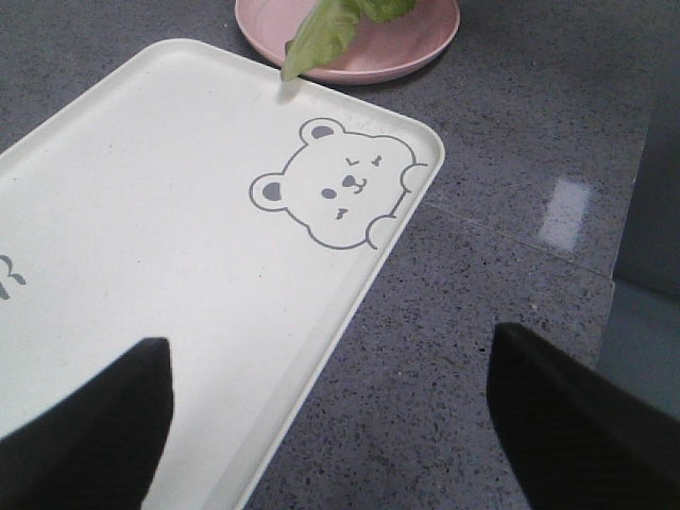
How much do I need to move up or down, in my own frame, to center the gripper on the pink plate seen at column 386, row 52, in inches? 1.9 inches up.
Estimate the left/right move needed to align the gripper with the tray seen at column 216, row 207. I need it in inches. 2.8 inches left.
Looking down from my wrist, is the pink plate seen at column 386, row 52 off to my left? No.
How far is it, along the gripper's heading, from the fingertips to the pink plate seen at column 386, row 52, in inches? 15.2 inches.
In the approach direction, what's the distance between the fingertips and the tray seen at column 216, row 207, in inches? 9.3 inches.
